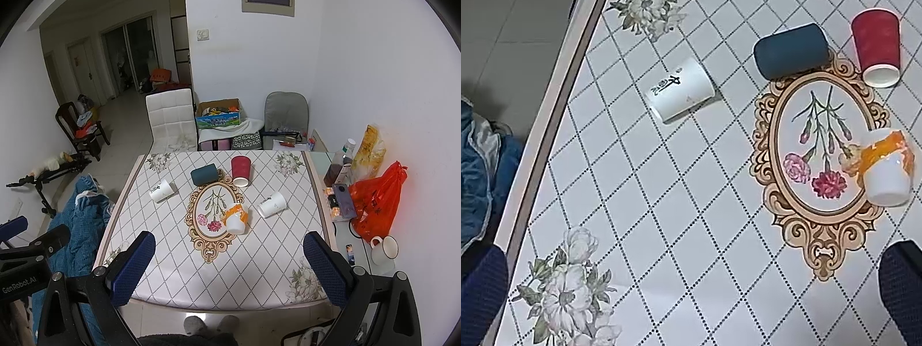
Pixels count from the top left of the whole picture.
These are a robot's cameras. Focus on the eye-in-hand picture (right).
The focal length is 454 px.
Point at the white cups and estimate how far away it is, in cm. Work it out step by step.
Location: (679, 89)
Edge pixels: (652, 109), (708, 76)
Apparent size = sqrt((708 - 652)^2 + (109 - 76)^2) = 65 px
True size: about 9.4 cm
Distance = focal length * true size / apparent size = 454 * 9.4 / 65 = 65.7 cm
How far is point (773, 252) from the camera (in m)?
0.556
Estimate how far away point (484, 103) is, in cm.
165.5
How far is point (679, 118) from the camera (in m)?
0.685
